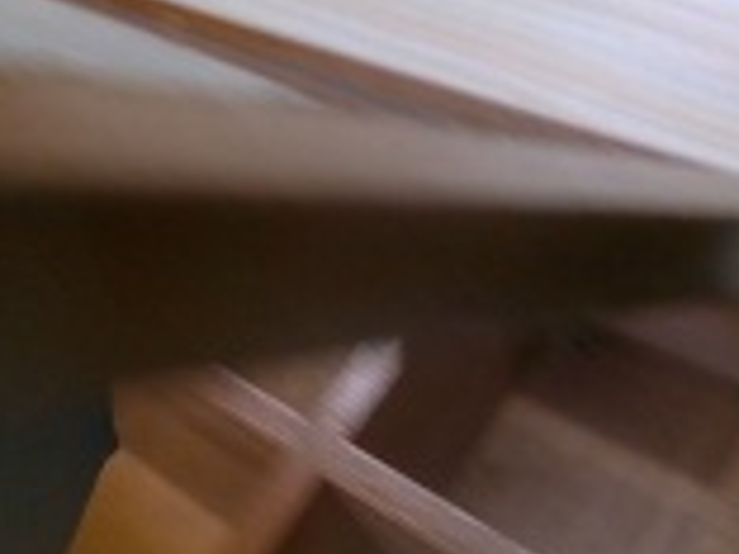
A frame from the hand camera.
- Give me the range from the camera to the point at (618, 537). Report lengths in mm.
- 200 mm.
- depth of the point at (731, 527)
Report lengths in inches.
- 7.7 in.
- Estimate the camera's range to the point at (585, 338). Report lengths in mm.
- 224 mm.
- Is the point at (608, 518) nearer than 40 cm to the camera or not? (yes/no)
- Yes.
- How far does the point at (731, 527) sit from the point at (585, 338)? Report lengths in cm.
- 4.9 cm.
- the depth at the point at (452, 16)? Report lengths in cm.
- 30.0 cm.
